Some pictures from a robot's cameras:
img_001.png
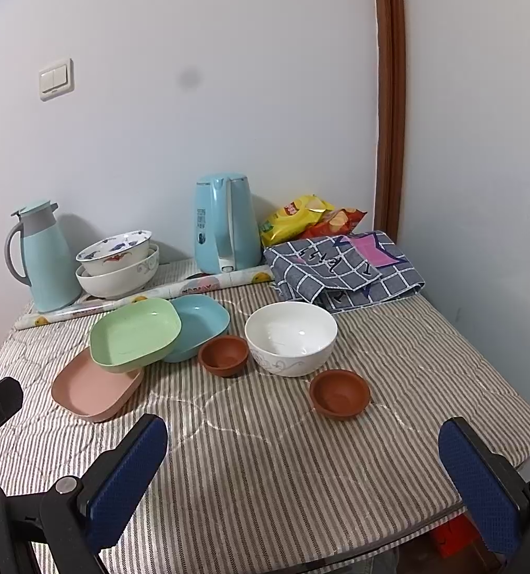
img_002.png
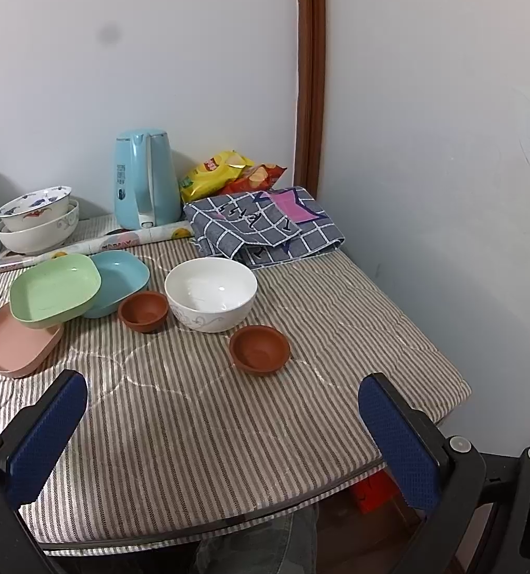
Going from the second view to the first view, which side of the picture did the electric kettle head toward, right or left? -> right
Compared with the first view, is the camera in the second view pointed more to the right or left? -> right
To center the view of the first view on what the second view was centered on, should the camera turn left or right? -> right
